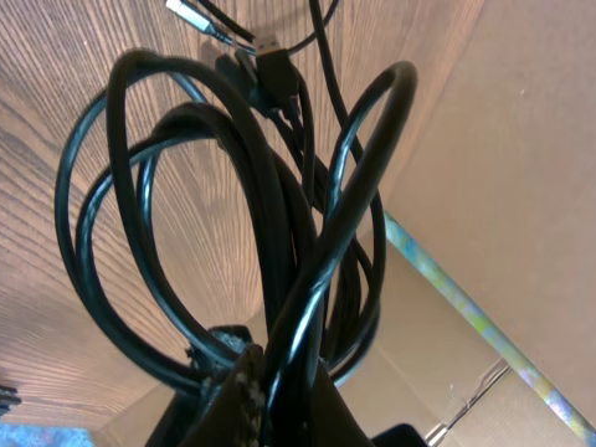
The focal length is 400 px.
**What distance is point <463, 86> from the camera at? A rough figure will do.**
~0.63 m

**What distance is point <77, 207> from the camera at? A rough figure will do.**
~0.33 m

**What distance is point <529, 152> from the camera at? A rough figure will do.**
~0.61 m

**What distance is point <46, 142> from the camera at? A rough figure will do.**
~0.27 m

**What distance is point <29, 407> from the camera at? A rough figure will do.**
~0.54 m

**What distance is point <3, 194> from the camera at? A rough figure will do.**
~0.27 m

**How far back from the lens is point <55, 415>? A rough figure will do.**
~0.61 m

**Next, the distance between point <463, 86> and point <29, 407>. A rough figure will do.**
~0.79 m

